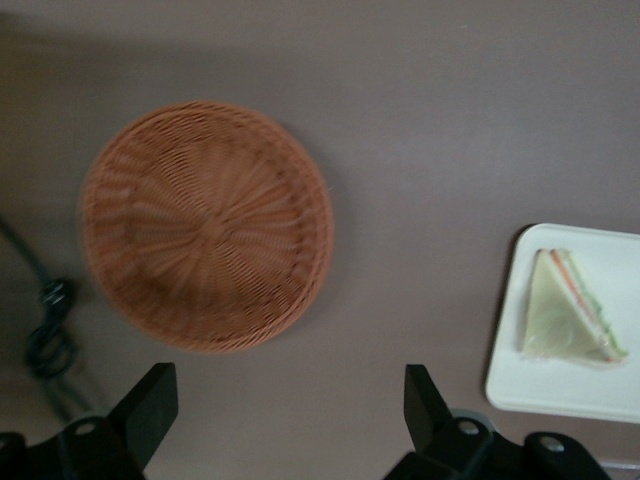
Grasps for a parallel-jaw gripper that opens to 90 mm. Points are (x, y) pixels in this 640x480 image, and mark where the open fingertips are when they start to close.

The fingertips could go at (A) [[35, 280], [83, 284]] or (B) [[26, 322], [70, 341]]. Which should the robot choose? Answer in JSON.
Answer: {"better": "B", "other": "off_balance"}

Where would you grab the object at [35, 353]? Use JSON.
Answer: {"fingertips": [[22, 324], [75, 336]]}

